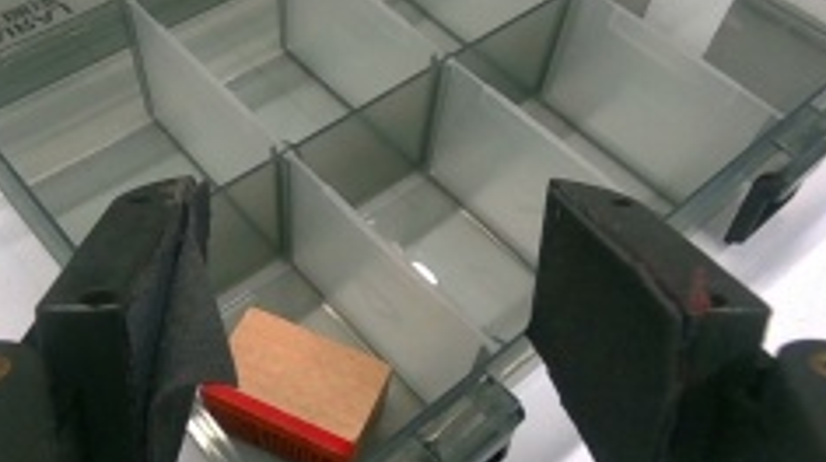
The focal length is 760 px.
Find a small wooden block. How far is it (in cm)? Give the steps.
Pixel: (299, 407)
Endpoints: (266, 450), (318, 339)
Apparent span = √((318 − 266)² + (450 − 339)²) = 123 px
Physical span ≈ 2.7 cm
Depth = focal length × physical span ÷ apparent span = 760 × 2.7 ÷ 123 = 16.7 cm
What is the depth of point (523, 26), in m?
0.195
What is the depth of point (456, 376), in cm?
15.6
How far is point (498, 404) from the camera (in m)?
0.143
